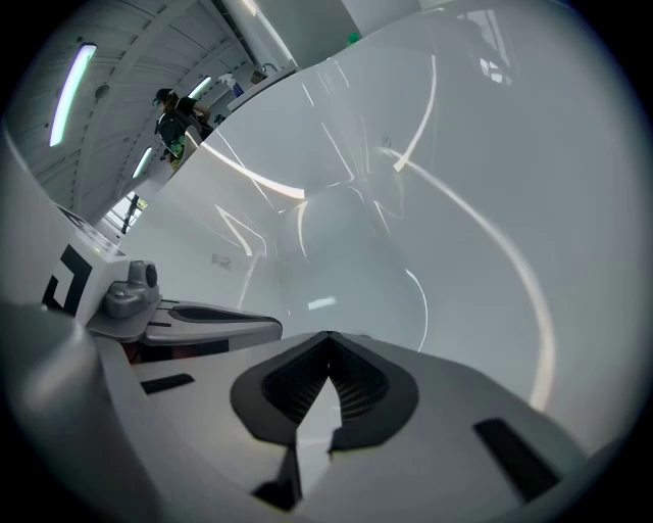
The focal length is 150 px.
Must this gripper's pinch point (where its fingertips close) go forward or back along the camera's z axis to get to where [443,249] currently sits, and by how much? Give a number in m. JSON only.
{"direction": "forward", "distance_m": 0.112}

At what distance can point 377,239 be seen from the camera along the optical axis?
1.357 ft

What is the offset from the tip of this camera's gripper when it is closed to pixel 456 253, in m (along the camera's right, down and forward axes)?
(0.197, -0.059, 0.083)

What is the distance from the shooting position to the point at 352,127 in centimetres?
37.3

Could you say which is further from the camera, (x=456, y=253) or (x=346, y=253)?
(x=346, y=253)

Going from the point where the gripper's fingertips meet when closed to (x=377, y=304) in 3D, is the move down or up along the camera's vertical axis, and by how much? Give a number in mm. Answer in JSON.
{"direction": "down", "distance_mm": 52}

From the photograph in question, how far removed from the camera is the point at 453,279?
0.203 metres

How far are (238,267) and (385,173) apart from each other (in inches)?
19.06

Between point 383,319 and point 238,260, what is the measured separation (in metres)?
0.440

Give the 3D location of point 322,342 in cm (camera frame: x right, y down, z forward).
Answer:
(-0.3, 5.3, 9.0)

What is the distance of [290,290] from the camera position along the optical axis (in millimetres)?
456

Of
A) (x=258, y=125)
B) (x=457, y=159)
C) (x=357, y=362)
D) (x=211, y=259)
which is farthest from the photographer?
(x=258, y=125)

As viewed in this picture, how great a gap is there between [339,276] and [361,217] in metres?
0.210

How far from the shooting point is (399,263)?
1.133 feet

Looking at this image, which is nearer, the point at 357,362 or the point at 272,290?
the point at 357,362

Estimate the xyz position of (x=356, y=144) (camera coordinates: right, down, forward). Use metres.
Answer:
(0.089, -0.355, 0.414)

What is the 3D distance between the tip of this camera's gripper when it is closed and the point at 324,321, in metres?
0.280

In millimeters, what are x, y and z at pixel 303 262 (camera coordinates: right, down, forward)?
(-81, 13, 504)

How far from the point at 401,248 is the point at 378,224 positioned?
0.383 ft

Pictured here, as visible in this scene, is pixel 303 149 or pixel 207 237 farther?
pixel 303 149

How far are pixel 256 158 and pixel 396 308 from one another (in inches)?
32.94

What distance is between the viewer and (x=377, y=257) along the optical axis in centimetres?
38.8

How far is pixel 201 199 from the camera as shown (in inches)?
16.88

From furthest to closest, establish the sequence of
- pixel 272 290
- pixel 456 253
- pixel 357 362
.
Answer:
pixel 272 290
pixel 456 253
pixel 357 362

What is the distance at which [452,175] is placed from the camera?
153 mm

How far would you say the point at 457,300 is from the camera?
0.193 metres

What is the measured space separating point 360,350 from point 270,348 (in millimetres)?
49
